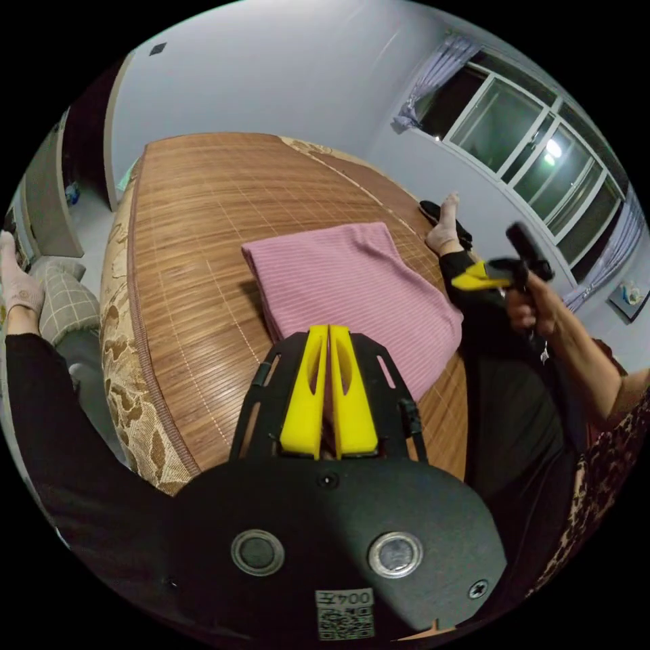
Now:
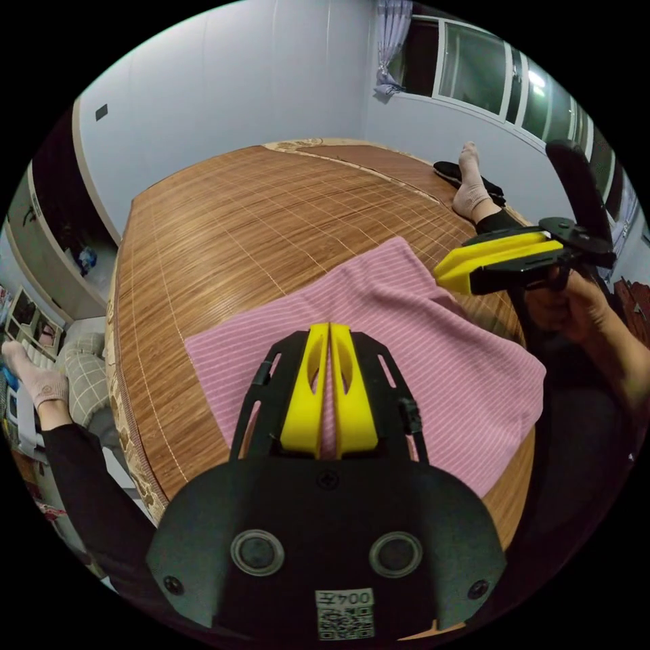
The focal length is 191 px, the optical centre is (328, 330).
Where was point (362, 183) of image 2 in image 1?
[360, 201]
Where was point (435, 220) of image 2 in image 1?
[409, 245]
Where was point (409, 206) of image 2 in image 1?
[391, 229]
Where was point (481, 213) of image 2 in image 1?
[446, 249]
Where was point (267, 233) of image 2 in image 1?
[284, 215]
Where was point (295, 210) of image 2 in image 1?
[307, 205]
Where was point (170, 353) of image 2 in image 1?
[195, 277]
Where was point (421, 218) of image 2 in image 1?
[398, 240]
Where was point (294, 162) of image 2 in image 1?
[307, 164]
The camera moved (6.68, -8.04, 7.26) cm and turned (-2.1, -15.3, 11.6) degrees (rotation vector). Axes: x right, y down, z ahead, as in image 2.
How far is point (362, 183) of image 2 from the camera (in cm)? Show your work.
Same point in image 1: (360, 201)
Lens distortion: too large to triangulate
Depth by eye: about 47.9 cm
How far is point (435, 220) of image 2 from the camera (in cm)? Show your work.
Same point in image 1: (409, 245)
Lens distortion: too large to triangulate
Depth by eye: about 40.0 cm
